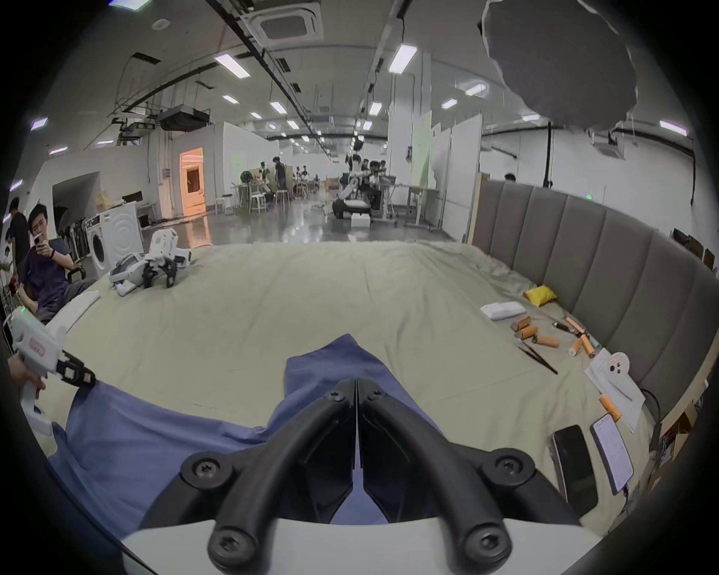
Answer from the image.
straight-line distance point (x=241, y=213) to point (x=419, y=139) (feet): 14.5
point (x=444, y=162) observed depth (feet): 9.4
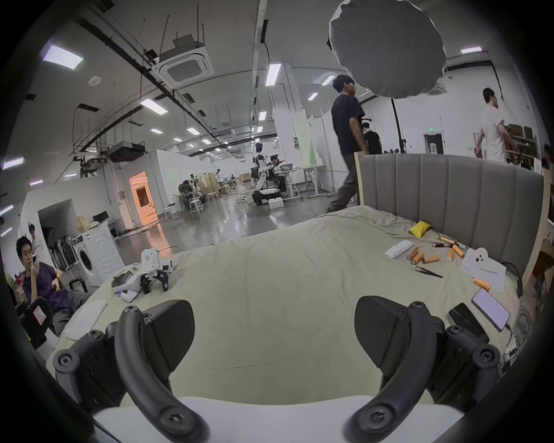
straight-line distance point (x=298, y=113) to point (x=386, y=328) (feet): 21.1
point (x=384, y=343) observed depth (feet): 0.2
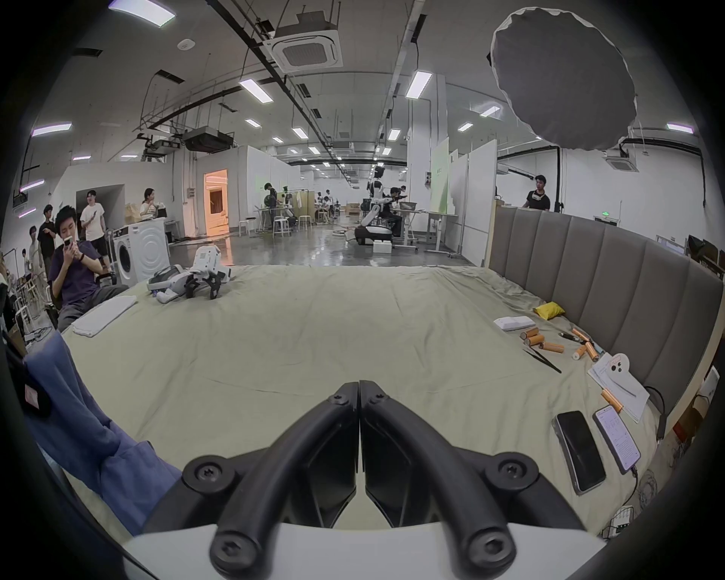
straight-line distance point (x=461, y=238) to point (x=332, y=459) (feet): 12.2
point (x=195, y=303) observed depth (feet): 2.0
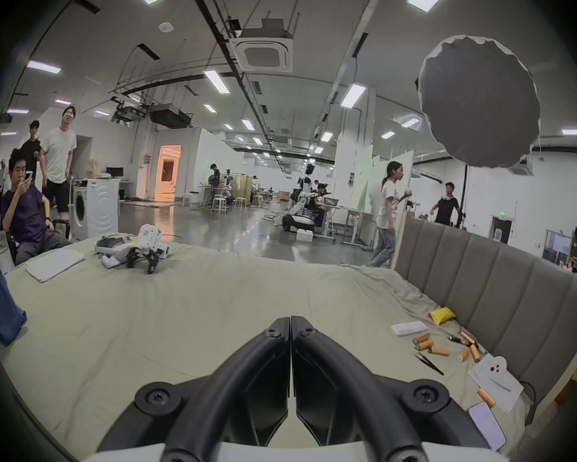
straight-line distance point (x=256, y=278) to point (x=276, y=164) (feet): 22.2
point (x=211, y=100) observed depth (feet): 18.4
